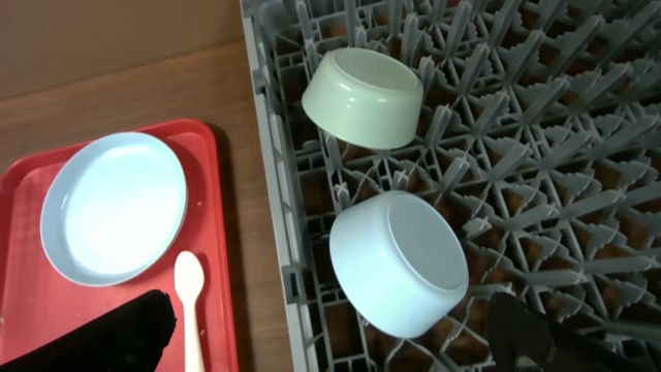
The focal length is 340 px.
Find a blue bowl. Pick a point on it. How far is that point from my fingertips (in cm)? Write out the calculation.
Where the fingertips would meet: pixel (326, 308), depth ≈ 9.5 cm
Blue bowl: pixel (398, 264), depth ≈ 22.6 cm
Ahead = object depth - fingertip depth = 22.6 - 9.5 = 13.1 cm
Right of the fingertips ≈ 4.8 cm
Down from the fingertips ≈ 1.8 cm
Total distance = sqrt(ahead^2 + right^2 + down^2) = sqrt(13.1^2 + 4.8^2 + 1.8^2) = 14.1 cm
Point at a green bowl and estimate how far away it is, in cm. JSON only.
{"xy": [364, 99], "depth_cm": 28.0}
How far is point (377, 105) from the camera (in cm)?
28.2
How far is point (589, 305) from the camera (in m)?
0.309
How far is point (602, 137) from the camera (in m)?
0.346
